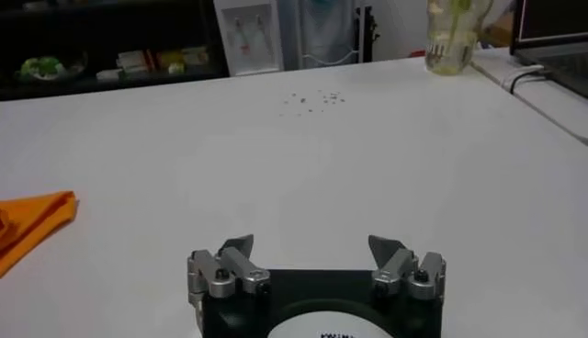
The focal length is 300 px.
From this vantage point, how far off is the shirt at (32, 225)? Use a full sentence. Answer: Seen from the camera, the shirt at (32, 225) lies at a depth of 0.333 metres.
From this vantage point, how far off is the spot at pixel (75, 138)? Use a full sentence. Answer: Seen from the camera, the spot at pixel (75, 138) lies at a depth of 0.498 metres.
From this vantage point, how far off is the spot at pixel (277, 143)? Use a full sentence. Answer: Seen from the camera, the spot at pixel (277, 143) lies at a depth of 0.428 metres.
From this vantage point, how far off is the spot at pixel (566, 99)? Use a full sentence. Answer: Seen from the camera, the spot at pixel (566, 99) lies at a depth of 0.444 metres.
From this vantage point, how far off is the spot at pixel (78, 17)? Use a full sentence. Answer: Seen from the camera, the spot at pixel (78, 17) lies at a depth of 1.736 metres.
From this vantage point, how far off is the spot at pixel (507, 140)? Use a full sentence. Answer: Seen from the camera, the spot at pixel (507, 140) lies at a depth of 0.384 metres.
